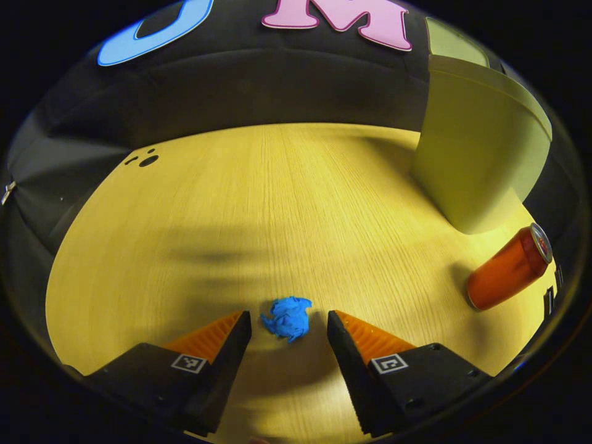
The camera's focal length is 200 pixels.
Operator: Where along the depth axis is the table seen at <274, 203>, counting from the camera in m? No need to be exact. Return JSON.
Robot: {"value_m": 0.25}
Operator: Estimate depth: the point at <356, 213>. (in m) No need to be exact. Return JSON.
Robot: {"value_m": 0.25}
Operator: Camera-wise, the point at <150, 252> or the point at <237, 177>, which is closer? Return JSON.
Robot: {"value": "point at <150, 252>"}
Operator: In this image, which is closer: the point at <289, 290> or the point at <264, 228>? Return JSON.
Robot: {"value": "point at <289, 290>"}
